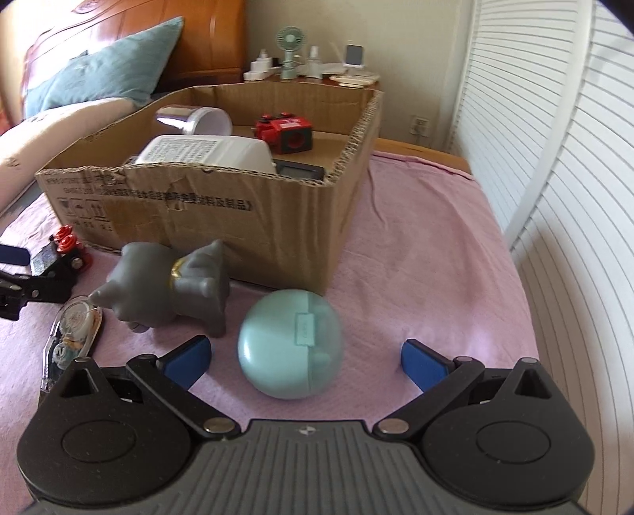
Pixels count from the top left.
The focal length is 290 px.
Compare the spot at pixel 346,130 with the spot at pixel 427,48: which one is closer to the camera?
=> The spot at pixel 346,130
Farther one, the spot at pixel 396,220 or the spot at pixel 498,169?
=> The spot at pixel 498,169
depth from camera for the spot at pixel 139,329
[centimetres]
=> 14.7 cm
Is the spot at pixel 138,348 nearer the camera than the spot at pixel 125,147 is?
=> Yep
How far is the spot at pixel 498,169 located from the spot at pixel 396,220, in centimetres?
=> 61.9 cm
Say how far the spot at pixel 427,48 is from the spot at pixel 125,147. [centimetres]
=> 115.9 cm
